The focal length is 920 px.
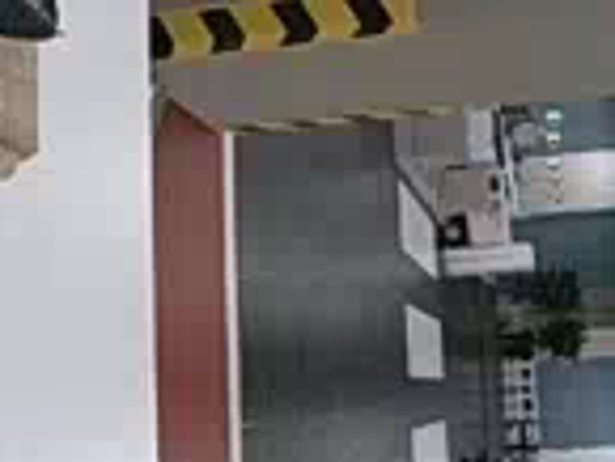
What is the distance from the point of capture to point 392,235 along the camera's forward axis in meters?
6.59

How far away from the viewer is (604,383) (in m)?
9.30

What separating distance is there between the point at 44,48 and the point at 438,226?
27.390 feet

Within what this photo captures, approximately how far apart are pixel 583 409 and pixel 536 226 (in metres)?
1.99

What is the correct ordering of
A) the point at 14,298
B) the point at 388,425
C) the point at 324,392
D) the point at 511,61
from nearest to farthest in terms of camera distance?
1. the point at 14,298
2. the point at 511,61
3. the point at 324,392
4. the point at 388,425

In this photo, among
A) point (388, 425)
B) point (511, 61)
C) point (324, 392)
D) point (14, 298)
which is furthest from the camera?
point (388, 425)

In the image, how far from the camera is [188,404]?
2.98m

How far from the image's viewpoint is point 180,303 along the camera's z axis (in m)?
2.98

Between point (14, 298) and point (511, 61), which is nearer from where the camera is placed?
point (14, 298)

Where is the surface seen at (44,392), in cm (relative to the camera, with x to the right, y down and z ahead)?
(-14.6, 9.2, 53.9)

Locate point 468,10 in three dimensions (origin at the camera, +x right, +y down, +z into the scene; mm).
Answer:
(397, -536, 2229)

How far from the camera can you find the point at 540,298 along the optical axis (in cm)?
944.3

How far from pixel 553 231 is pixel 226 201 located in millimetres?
6785

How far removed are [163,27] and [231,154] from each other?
1079mm

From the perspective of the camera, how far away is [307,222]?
14.688 feet

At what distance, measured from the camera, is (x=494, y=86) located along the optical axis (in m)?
2.74

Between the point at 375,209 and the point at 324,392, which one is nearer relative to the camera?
the point at 324,392

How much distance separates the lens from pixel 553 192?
9645mm

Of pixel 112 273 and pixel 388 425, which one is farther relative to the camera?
pixel 388 425

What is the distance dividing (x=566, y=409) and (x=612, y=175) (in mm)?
2521

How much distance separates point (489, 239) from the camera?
28.643 ft

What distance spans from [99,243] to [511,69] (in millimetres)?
2179

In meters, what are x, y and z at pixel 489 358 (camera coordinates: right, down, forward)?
(1.949, 1.350, 9.584)
